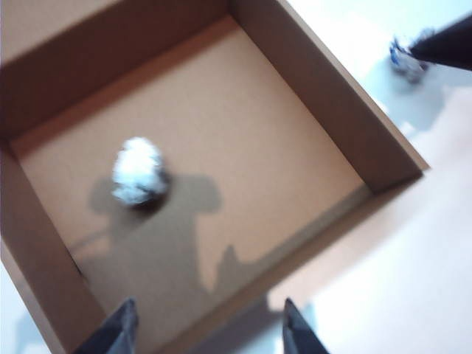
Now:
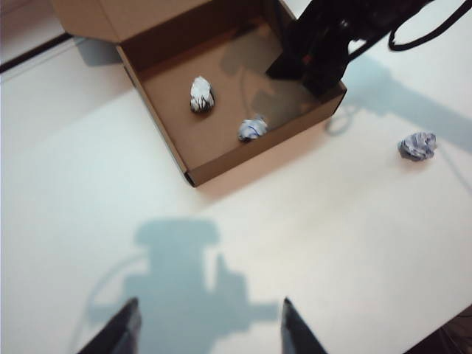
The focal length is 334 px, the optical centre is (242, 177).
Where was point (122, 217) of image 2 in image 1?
out of view
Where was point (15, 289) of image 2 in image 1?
out of view
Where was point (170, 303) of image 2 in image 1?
out of view
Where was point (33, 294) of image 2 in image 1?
out of view
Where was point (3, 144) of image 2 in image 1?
out of view
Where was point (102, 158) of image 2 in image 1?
out of view
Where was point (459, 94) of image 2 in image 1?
out of view
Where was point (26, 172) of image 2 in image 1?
out of view
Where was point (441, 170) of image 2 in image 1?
out of view
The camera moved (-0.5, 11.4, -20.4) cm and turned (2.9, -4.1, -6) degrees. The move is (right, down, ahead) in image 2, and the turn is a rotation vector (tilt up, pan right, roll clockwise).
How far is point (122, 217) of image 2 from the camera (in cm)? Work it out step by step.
Match in image 1: out of view, so can't triangulate
Depth by eye: about 40.5 cm
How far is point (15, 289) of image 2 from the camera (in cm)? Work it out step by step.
Match in image 1: out of view, so can't triangulate
Depth by eye: about 38.5 cm
